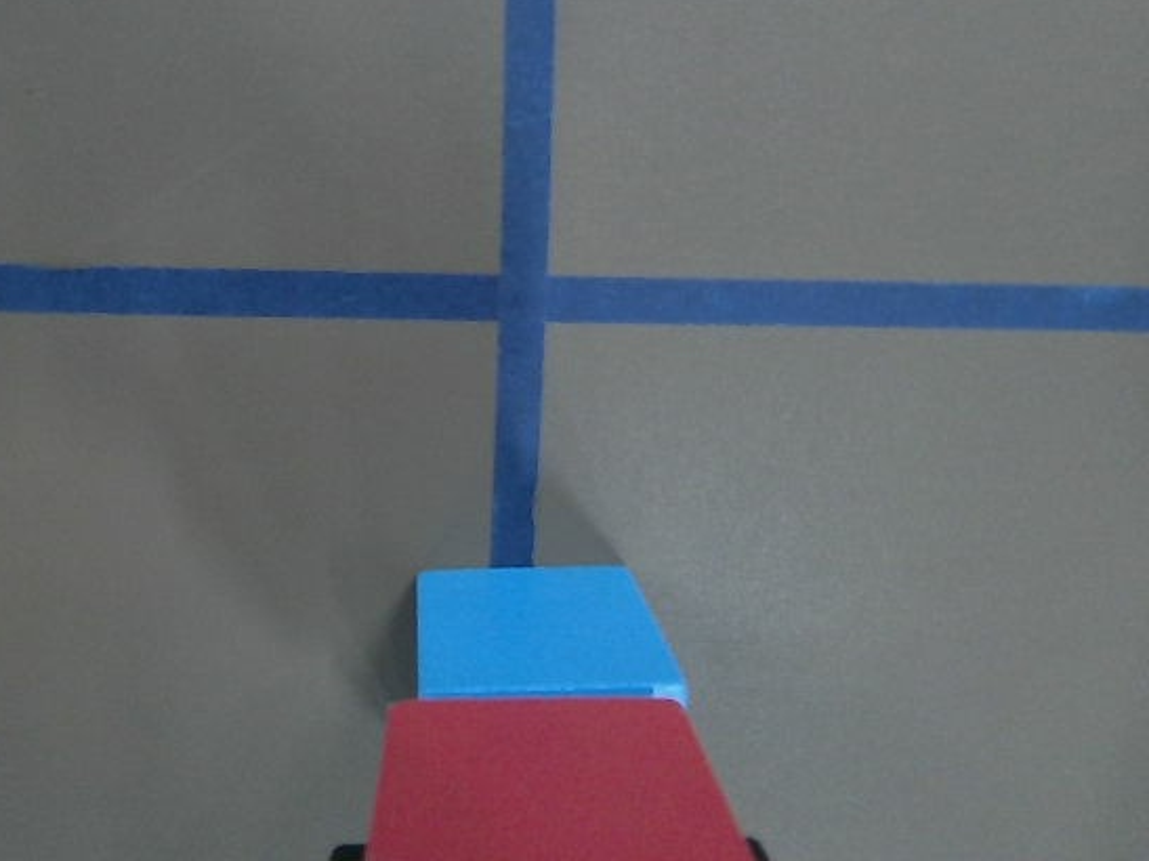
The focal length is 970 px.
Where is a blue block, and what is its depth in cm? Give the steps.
Position in the image: (538, 631)
Opposite edges: (417, 629), (663, 635)
Apparent span = √((663 − 417)² + (635 − 629)²) = 246 px
Physical span ≈ 4.8 cm
Distance from the camera = focal length × physical span / apparent span = 970 × 4.8 / 246 = 18.9 cm
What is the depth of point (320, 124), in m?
0.197
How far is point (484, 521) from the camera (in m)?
0.218
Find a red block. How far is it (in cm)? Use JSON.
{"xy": [551, 778], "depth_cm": 15.1}
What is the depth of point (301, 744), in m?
0.228
